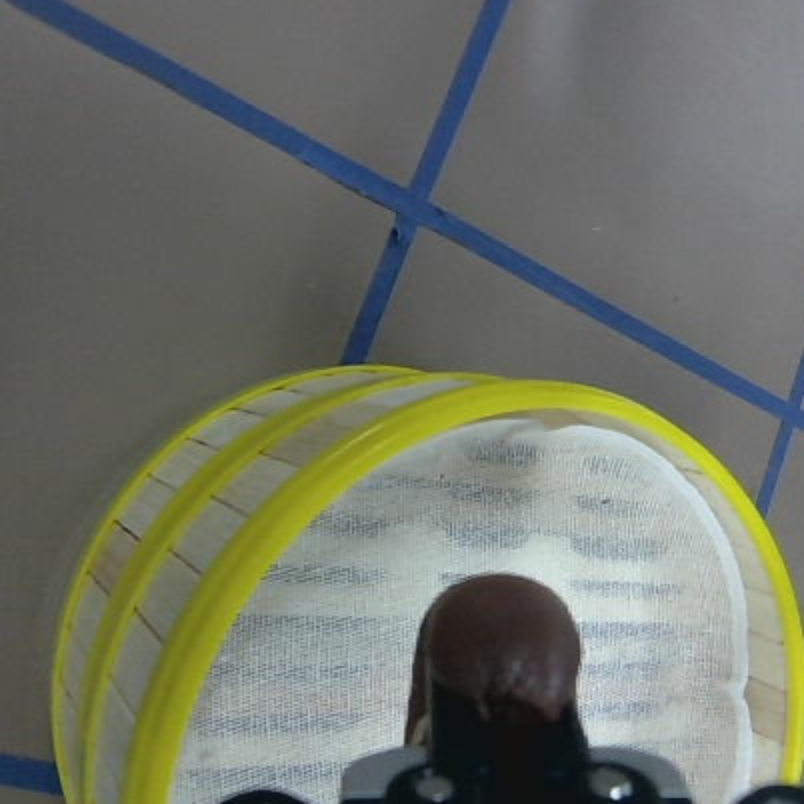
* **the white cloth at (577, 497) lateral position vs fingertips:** right 0.039 m
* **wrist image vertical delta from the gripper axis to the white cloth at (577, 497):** up 0.003 m
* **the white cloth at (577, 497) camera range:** 0.306 m
